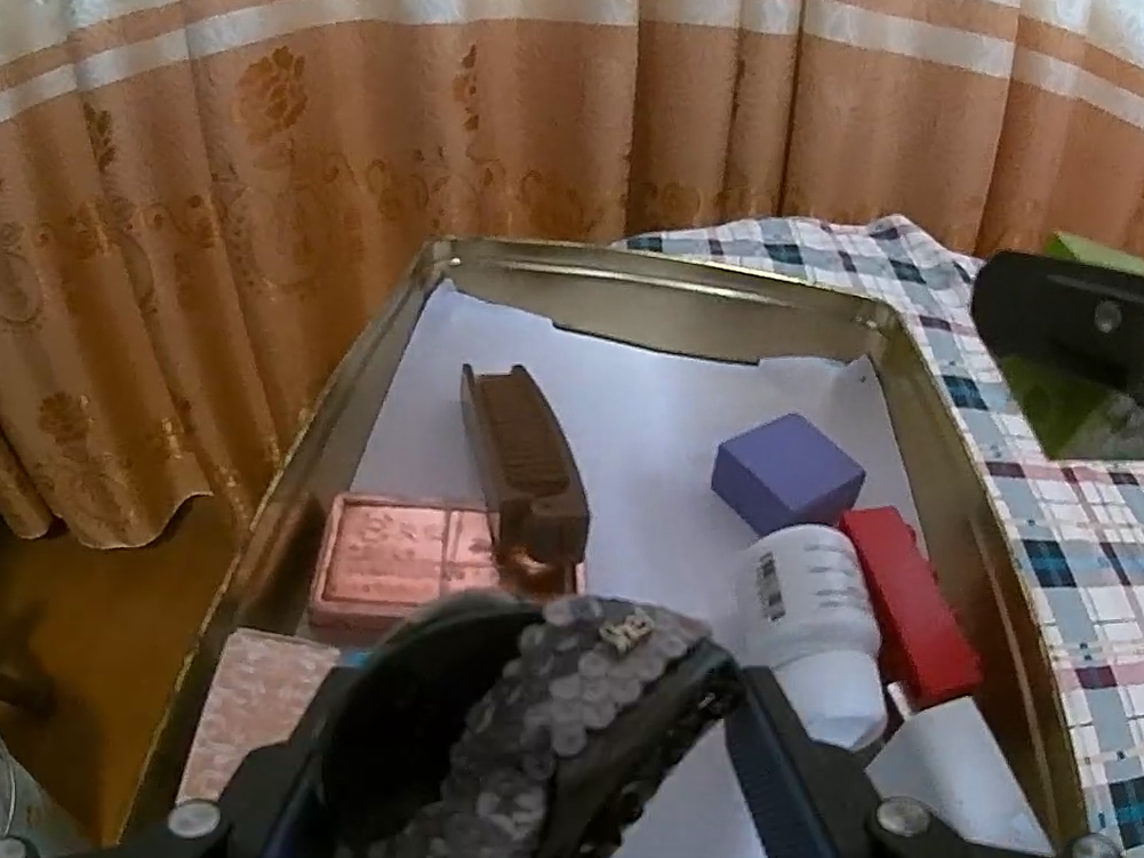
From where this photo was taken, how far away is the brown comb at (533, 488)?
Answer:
0.181 m
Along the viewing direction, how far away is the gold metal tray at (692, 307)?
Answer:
0.280 m
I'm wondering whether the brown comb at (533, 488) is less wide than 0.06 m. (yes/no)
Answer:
yes
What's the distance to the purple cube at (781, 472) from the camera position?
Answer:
0.217 m
